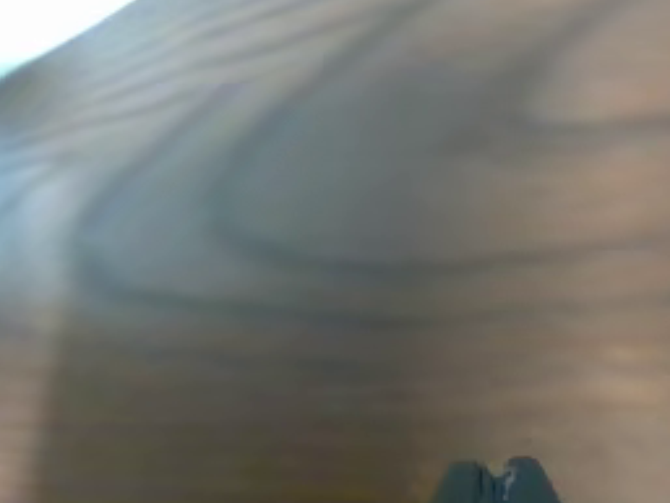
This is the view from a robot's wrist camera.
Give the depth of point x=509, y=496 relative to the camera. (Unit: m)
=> approx. 0.082 m
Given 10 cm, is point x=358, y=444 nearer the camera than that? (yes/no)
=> no
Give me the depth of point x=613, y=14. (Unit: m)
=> approx. 0.172 m
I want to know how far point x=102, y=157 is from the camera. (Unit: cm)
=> approx. 35.1 cm
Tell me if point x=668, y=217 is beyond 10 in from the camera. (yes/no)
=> no
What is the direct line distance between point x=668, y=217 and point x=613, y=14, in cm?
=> approx. 4.9 cm
